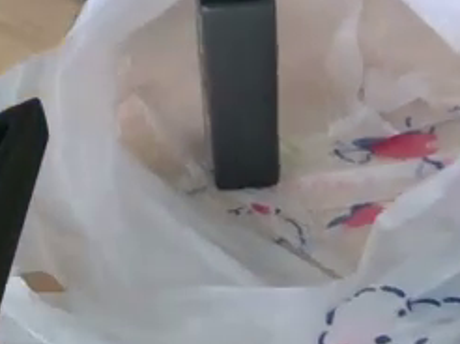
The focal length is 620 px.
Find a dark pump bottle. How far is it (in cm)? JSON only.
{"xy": [238, 23], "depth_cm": 26.9}
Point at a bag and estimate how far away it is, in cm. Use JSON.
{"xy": [380, 266], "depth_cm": 22.0}
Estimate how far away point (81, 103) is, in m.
0.307
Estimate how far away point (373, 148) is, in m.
0.345
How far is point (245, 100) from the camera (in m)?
0.290
